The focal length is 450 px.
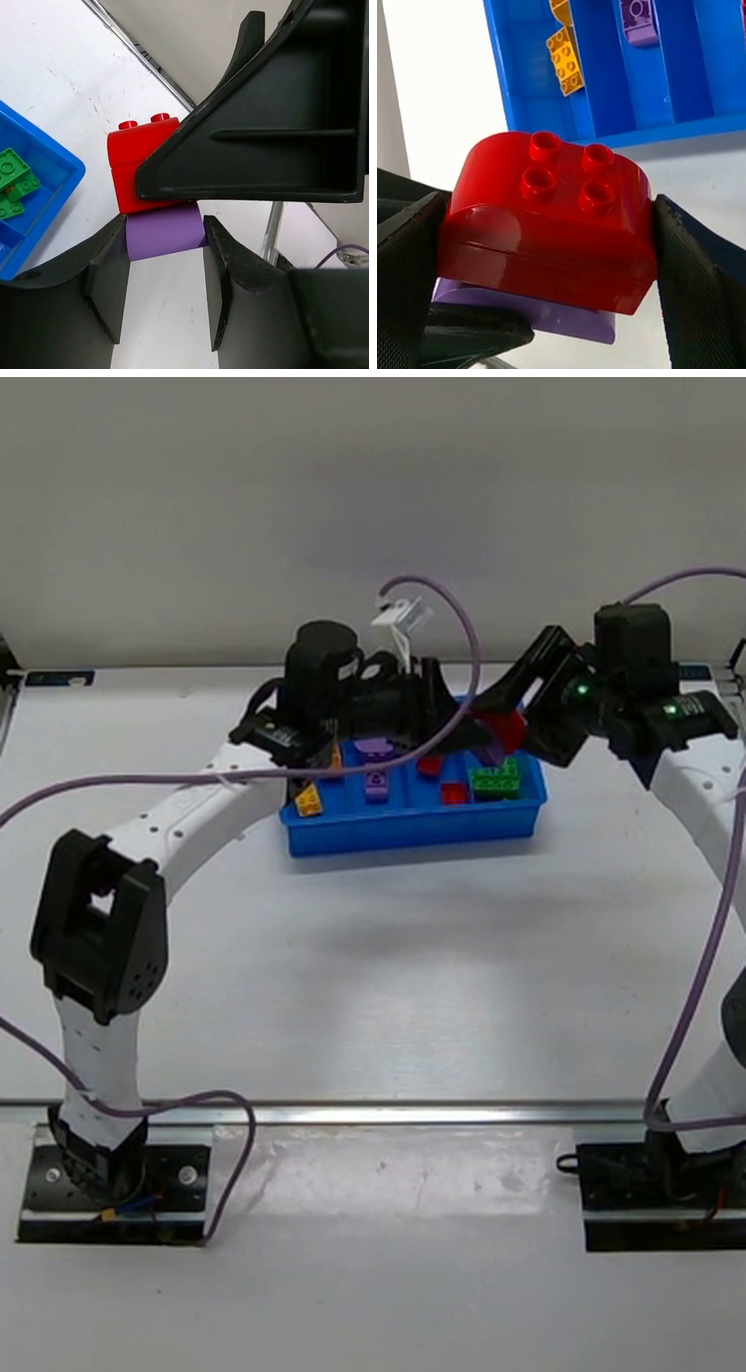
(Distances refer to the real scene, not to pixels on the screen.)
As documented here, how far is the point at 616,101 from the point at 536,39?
0.11 metres

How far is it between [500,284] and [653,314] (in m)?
0.36

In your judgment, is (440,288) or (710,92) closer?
(440,288)

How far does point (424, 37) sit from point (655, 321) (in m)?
0.54

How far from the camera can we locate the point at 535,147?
132mm

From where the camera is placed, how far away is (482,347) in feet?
0.52

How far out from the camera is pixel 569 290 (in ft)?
0.45

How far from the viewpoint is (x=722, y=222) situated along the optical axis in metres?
0.39

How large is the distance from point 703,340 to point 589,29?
340mm

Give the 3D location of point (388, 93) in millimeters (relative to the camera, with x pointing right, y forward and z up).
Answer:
(-327, 847, 172)

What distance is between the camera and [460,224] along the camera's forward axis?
4.86 inches

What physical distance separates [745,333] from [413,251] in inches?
3.29

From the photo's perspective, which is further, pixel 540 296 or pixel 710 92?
pixel 710 92

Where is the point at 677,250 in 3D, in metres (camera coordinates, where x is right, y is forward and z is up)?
(0.030, 0.118, -0.017)

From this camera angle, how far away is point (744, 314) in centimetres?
7.5

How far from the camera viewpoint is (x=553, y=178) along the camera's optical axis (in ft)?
0.41

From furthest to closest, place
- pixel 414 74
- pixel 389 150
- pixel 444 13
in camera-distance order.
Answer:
1. pixel 389 150
2. pixel 414 74
3. pixel 444 13

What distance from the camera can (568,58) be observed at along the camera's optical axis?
447 mm

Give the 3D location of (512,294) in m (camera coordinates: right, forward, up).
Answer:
(-0.015, 0.141, -0.033)

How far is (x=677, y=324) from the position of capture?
12.0 cm

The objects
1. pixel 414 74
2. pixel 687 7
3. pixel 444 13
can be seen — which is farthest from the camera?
pixel 414 74

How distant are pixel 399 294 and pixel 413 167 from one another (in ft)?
2.44
